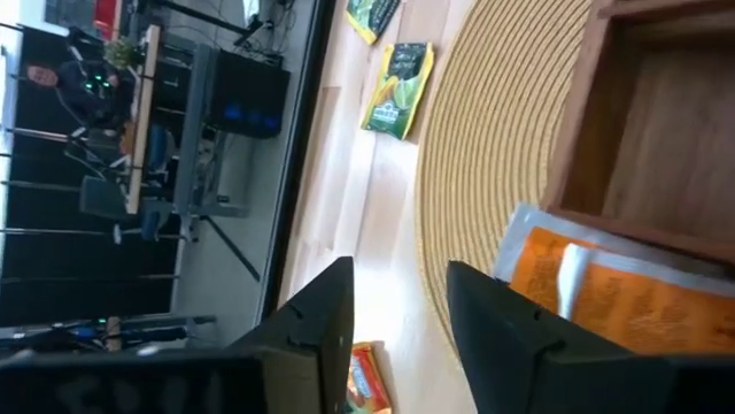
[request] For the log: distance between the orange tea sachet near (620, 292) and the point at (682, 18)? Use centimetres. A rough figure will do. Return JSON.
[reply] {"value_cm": 10}
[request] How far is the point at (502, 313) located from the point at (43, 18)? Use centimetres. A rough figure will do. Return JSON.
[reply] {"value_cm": 417}
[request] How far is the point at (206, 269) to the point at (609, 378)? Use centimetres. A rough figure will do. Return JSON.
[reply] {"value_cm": 429}
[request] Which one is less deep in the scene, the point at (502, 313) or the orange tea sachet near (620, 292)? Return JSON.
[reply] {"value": "point at (502, 313)"}
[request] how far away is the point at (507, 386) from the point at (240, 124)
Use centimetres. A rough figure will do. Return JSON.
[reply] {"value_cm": 269}
